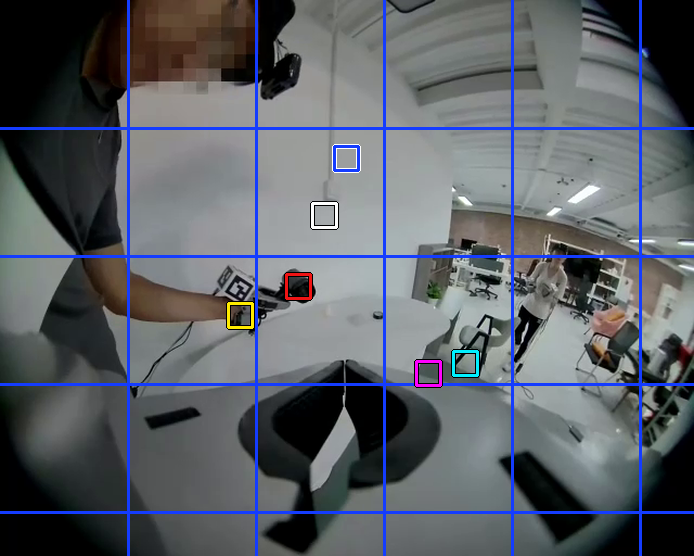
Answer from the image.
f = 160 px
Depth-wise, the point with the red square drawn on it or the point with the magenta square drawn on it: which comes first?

The point with the red square drawn on it.

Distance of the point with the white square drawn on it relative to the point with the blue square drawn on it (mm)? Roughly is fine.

350 mm.

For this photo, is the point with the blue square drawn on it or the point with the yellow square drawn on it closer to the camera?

The point with the yellow square drawn on it.

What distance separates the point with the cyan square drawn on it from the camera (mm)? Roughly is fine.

1676 mm.

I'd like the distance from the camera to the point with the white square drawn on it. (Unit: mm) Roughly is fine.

785 mm.

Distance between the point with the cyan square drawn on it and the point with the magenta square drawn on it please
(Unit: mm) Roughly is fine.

917 mm.

